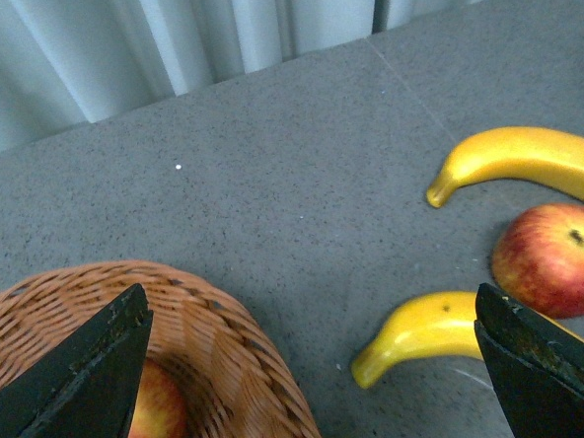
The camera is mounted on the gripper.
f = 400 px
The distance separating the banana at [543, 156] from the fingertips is 28.1 centimetres.
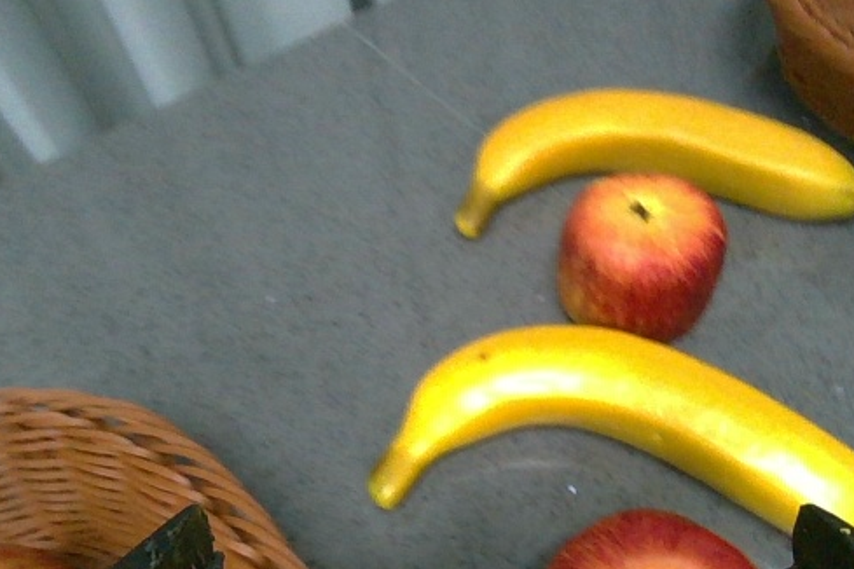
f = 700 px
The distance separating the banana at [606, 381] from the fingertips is 17.0 centimetres.
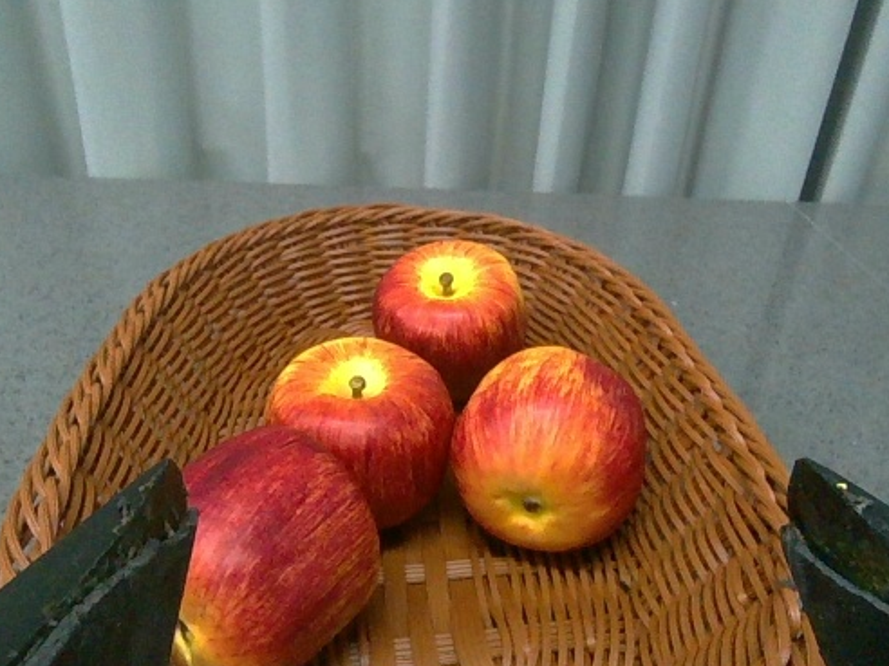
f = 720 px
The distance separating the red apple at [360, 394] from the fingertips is 15.3 centimetres.
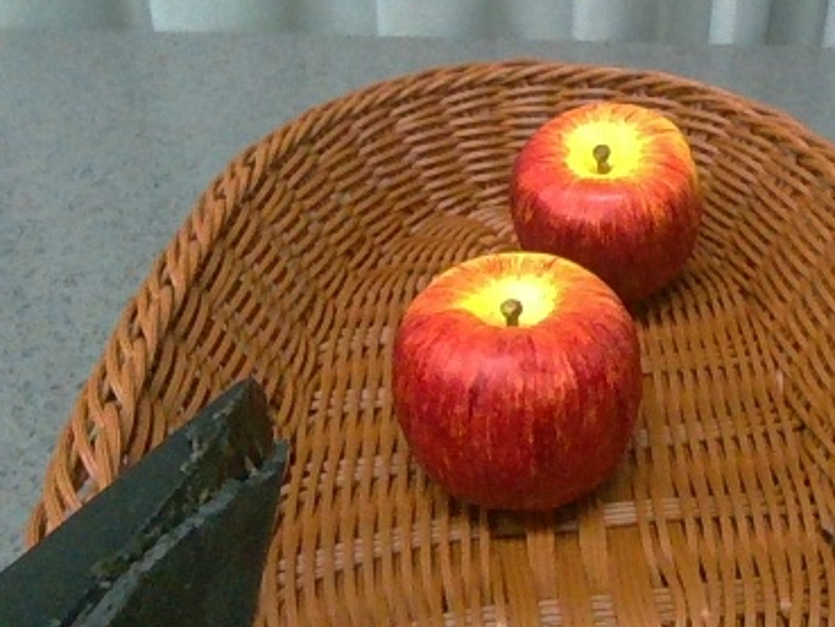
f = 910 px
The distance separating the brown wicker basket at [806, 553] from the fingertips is 17.5 centimetres.
